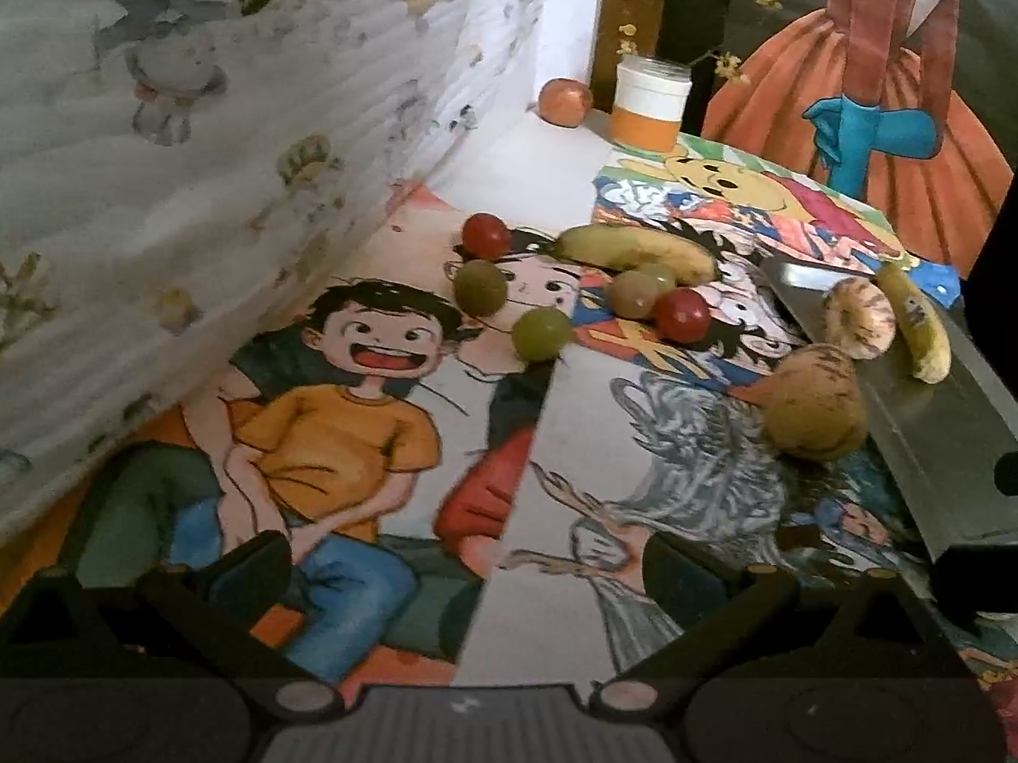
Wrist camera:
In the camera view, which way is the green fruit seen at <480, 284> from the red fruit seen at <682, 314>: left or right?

left

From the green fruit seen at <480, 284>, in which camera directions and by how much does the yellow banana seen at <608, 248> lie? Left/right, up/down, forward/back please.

8.0 cm right, 3.5 cm up and 4.7 cm forward

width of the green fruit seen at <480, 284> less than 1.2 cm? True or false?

false

